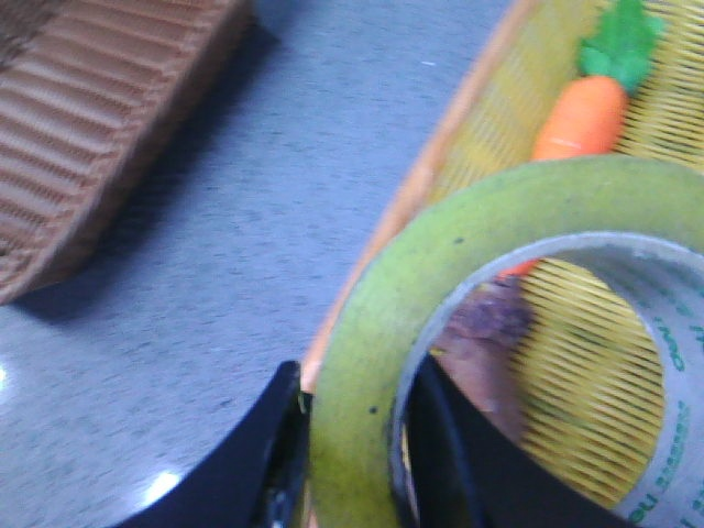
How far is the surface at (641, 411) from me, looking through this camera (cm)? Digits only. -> 28.0
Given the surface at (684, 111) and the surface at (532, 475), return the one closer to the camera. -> surface at (532, 475)
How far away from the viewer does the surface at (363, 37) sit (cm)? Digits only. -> 43.9
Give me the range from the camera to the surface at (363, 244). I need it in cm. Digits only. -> 35.3
